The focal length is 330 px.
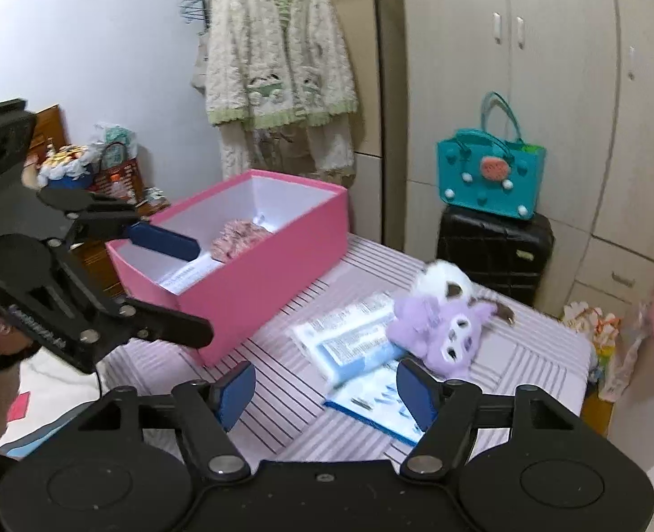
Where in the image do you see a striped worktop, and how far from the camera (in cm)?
(277, 378), 33.9 cm

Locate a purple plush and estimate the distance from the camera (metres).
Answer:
(441,336), 0.313 metres

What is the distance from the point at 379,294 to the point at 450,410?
13.37 inches

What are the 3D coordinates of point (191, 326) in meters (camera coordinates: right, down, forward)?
(-0.069, 0.030, 0.160)

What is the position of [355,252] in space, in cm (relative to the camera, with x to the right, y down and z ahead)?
(4.5, -2.1, 53.0)

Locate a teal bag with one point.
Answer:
[491, 178]

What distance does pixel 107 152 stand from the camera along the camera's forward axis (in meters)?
1.146

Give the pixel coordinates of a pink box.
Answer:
[257,268]

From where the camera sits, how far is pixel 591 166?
759 mm

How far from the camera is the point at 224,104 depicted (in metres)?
0.959

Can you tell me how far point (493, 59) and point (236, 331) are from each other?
3.413 feet

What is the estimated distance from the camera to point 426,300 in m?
0.326

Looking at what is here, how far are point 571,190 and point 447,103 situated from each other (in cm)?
49.1

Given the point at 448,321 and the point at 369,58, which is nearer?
the point at 448,321

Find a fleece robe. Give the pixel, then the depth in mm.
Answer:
[280, 65], 1001 mm

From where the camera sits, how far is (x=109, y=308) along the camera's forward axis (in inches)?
4.99

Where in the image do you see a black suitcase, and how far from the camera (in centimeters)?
[495,250], 88.8 centimeters

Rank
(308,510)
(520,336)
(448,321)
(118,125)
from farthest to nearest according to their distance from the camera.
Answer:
(118,125), (520,336), (448,321), (308,510)

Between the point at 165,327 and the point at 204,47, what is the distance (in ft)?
5.270

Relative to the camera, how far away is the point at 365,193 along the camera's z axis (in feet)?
4.948

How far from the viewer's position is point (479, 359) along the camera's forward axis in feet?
1.112

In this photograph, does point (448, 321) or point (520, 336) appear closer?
point (448, 321)

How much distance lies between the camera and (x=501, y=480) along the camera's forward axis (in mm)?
43
